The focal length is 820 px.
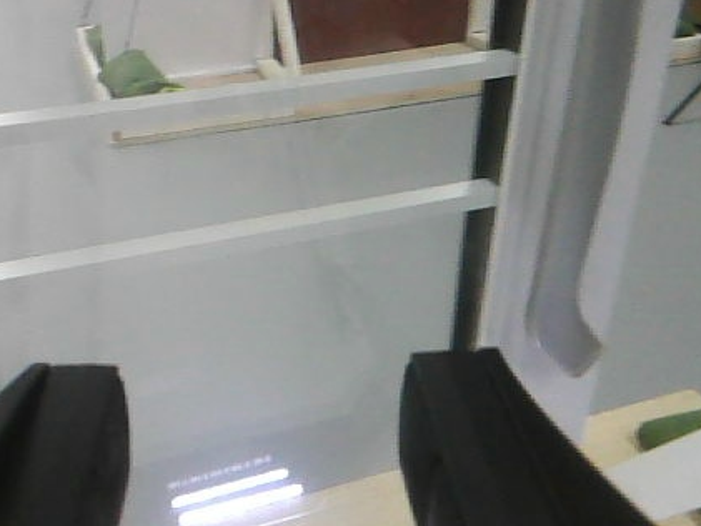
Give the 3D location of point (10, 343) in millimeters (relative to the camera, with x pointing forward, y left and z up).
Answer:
(365, 153, -37)

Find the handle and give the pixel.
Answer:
(565, 167)

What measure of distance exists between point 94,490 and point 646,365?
1.551m

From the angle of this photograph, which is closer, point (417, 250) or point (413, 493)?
point (413, 493)

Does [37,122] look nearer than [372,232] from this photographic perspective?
Yes

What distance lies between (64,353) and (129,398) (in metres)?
0.080

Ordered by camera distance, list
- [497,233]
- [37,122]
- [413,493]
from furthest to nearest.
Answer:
[497,233], [37,122], [413,493]

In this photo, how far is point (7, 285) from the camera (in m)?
0.352

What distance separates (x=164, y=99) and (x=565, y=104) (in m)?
0.206

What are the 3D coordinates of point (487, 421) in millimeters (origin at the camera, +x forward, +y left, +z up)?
(105, -16, -19)

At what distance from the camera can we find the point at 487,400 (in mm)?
110

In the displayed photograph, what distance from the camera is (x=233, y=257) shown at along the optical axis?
0.467 metres

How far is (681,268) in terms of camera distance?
1807mm

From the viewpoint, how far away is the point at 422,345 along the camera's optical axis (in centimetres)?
43.9

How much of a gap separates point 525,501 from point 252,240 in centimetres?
32.1

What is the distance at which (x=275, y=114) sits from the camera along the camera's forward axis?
0.405 m

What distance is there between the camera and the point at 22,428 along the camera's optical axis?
102 millimetres

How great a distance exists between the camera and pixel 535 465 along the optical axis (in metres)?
0.098
